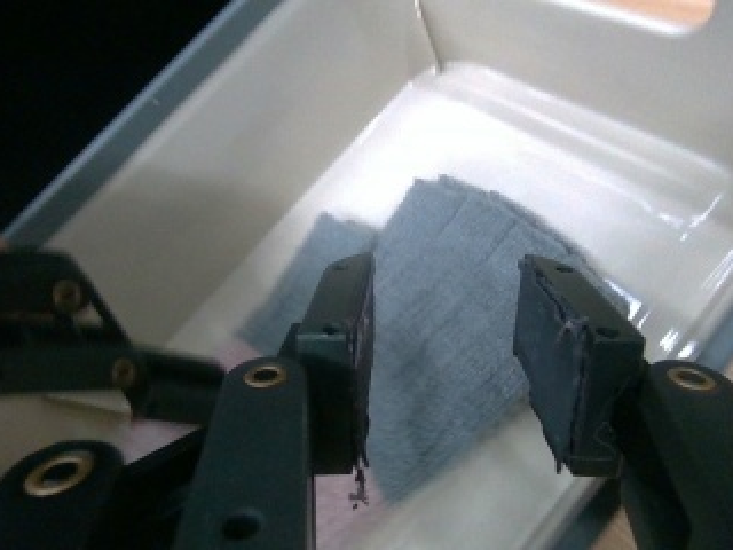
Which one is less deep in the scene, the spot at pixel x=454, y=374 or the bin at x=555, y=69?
the spot at pixel x=454, y=374
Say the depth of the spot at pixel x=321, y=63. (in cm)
22.1 centimetres
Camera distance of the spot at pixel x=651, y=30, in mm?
160 millimetres
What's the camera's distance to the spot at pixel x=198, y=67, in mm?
191 millimetres
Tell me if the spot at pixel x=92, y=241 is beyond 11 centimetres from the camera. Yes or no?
yes
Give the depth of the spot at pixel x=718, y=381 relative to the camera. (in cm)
6.6 centimetres
